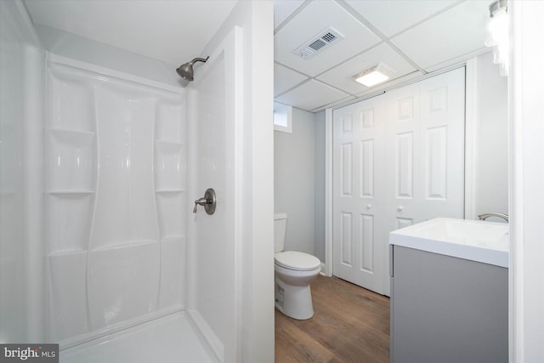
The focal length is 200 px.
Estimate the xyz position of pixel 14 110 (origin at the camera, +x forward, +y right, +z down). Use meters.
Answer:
(0.98, -1.26, -0.35)

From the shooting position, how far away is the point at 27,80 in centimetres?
112

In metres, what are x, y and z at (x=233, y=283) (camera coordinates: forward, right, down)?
(1.07, -0.21, 0.54)

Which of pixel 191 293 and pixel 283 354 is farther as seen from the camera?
pixel 191 293

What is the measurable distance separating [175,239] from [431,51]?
8.04 ft

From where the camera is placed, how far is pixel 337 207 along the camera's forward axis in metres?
2.49

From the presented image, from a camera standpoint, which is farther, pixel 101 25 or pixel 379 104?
pixel 379 104

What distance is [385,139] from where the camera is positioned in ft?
6.77

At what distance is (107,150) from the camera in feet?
4.74

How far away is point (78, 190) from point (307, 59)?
6.17ft

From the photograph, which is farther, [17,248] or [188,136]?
[188,136]

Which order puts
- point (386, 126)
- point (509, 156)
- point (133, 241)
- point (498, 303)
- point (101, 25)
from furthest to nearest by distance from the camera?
point (386, 126), point (133, 241), point (101, 25), point (498, 303), point (509, 156)

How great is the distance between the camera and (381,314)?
5.77 feet

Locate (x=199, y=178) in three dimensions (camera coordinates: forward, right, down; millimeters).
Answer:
(1568, -568, -20)

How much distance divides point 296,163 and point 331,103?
835 millimetres

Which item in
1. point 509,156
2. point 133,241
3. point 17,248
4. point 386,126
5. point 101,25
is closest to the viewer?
point 509,156

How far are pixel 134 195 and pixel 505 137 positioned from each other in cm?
277

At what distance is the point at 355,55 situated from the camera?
4.93ft

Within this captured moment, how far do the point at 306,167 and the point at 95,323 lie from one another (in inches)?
94.5

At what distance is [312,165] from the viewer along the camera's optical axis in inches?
107

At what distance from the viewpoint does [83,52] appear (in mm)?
1367

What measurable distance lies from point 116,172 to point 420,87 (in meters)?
2.66

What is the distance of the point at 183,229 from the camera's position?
68.6 inches
